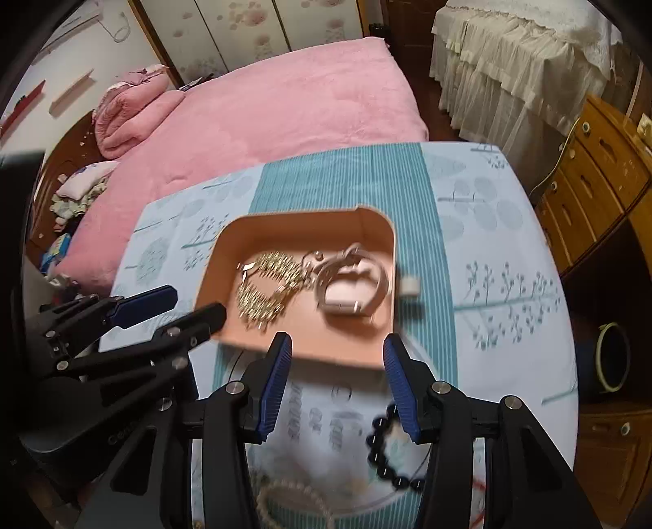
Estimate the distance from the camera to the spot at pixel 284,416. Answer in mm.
196 mm
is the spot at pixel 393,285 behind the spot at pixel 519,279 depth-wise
No
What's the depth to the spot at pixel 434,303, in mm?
214 mm
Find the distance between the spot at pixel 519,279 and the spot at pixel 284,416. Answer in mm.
261 mm
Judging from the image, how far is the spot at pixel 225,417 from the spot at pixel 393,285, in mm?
141 mm
